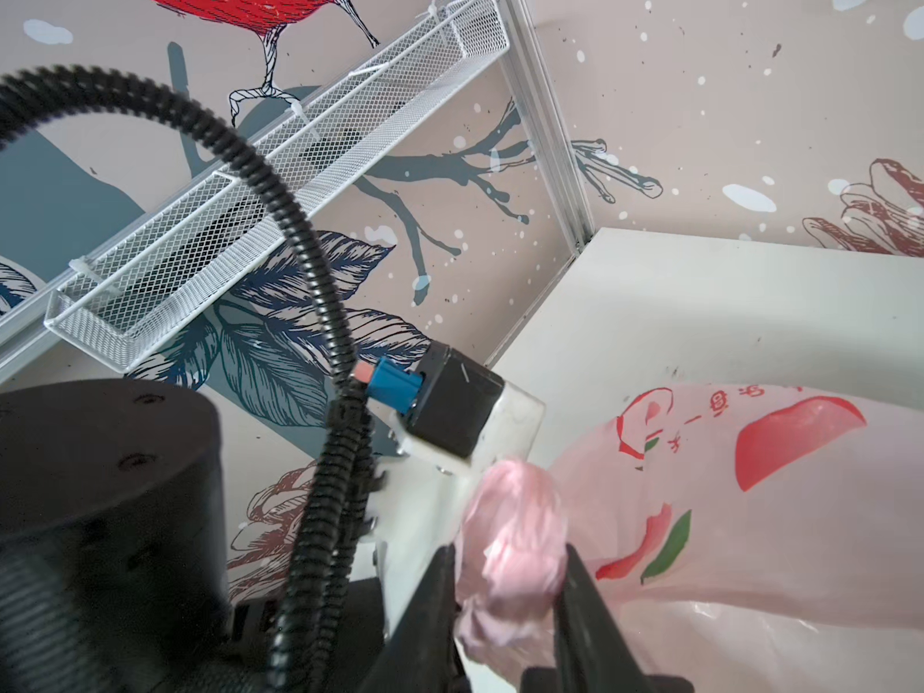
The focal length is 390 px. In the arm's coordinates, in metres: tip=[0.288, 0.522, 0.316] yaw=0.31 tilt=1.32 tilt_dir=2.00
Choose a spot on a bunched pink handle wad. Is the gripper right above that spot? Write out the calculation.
Bunched pink handle wad: at (513, 529)
Where the gripper would land: (500, 563)
Offset right in the picture ≈ 0.009 m
Offset up in the picture ≈ 0.001 m
Picture right, in the arm's axes = (cos(yaw), sin(yaw)) = (cos(0.31), sin(0.31)) = (0.952, 0.305)
Picture up, in the arm's axes = (-sin(yaw), cos(yaw)) = (-0.305, 0.952)
Move = offset right × picture right + offset up × picture up = 0.009 × (0.952, 0.305) + 0.001 × (-0.305, 0.952) = (0.008, 0.004) m
New position = tip + move = (0.288, 0.522) + (0.008, 0.004) = (0.296, 0.526) m
Length of the move = √(0.008² + 0.004²) = 0.009 m
Lined up (within 0.02 m)? 0.009 < 0.02, so yes
